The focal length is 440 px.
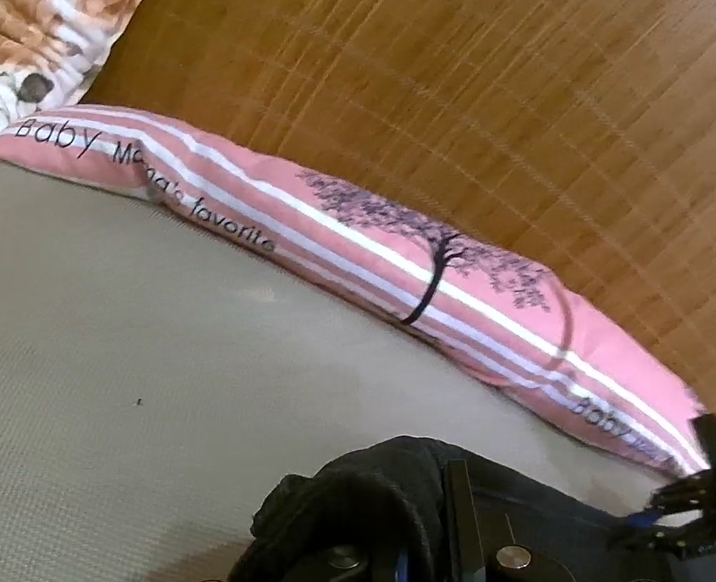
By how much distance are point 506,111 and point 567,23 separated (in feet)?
0.41

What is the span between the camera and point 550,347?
0.36 m

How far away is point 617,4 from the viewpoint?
32.9 centimetres

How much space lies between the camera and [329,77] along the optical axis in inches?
17.01

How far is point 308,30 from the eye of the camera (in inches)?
15.91

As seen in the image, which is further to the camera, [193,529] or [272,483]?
[272,483]

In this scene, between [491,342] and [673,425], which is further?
[673,425]

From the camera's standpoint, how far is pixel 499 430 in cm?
34.8

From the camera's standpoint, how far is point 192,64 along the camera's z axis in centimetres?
42.7

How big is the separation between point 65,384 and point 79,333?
0.115ft

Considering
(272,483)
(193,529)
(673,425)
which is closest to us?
(193,529)

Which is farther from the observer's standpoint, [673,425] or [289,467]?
[673,425]

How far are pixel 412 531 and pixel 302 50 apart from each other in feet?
1.52

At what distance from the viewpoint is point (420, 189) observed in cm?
49.3

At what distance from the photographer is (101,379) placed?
208mm

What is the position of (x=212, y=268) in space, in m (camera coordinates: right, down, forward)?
(-0.106, -0.018, 0.309)

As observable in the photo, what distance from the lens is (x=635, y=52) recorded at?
35.3 centimetres

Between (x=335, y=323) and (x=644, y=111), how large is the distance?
16.02 inches

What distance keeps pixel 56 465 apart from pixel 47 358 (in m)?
0.06

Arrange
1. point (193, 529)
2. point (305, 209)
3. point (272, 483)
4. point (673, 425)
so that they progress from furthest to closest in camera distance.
point (673, 425) → point (305, 209) → point (272, 483) → point (193, 529)

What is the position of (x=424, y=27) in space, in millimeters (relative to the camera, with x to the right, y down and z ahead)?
(56, -274, 390)

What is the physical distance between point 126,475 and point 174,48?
0.45 metres

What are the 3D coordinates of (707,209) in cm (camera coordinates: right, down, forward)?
(43.6, -12.4, 42.5)
